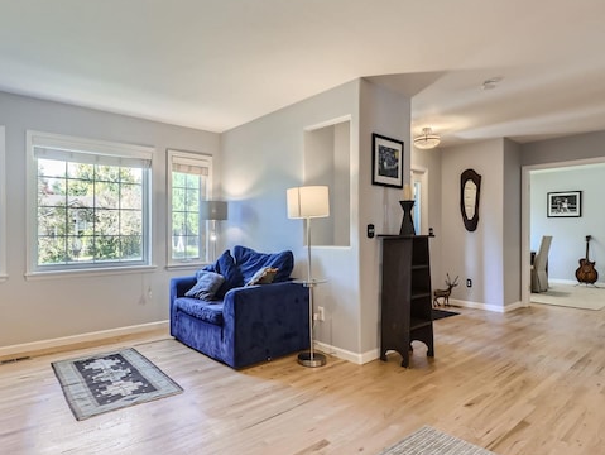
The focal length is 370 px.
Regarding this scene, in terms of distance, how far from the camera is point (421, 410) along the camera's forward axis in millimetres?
2521

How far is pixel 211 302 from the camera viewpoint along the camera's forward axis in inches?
139

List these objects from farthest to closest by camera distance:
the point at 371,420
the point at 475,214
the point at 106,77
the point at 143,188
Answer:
1. the point at 475,214
2. the point at 143,188
3. the point at 106,77
4. the point at 371,420

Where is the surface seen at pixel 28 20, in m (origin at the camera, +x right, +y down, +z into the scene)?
(-1.75, -1.32, 2.19)

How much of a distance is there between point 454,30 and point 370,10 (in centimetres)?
66

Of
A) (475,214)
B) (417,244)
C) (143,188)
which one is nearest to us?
(417,244)

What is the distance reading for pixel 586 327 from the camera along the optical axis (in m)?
4.84

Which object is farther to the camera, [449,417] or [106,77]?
[106,77]

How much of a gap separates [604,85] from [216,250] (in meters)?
4.39

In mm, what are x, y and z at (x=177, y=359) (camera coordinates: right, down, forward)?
(-1151, 1205, 3300)

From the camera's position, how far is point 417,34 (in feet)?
8.57

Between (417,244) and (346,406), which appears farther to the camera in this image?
(417,244)

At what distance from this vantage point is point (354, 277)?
3368 millimetres

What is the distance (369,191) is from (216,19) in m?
1.89

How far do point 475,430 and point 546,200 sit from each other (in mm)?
8181

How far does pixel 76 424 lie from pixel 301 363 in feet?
5.81

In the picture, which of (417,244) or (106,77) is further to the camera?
(417,244)

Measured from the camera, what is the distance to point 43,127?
11.5ft

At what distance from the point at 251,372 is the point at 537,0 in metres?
3.16

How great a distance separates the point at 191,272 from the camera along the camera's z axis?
4.68 m

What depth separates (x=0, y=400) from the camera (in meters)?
2.38

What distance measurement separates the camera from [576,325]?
496cm

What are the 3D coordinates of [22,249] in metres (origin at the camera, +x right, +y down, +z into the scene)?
(-2.75, 0.22, 3.37)
